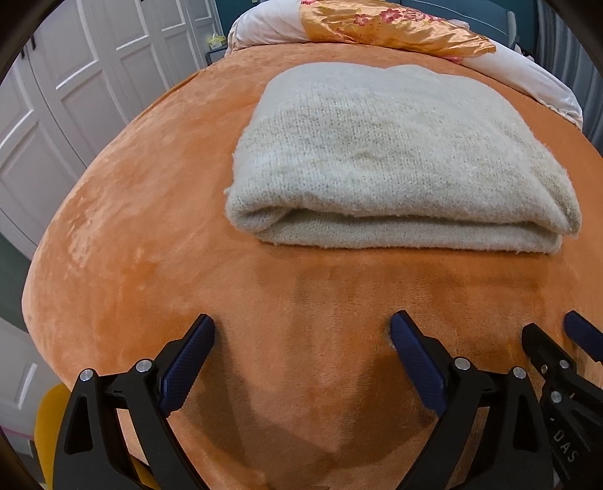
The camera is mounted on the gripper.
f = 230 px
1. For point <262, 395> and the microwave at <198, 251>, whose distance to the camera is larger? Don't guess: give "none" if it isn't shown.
none
2. Please tell me the depth of point <341, 325> as seen from the camera. (Unit: cm) Round it.
11
3. Find an orange bed cover. Give the pixel, then the depth in cm. Don't guess: give "none" if it isn't shown.
<132, 225>, 16 cm
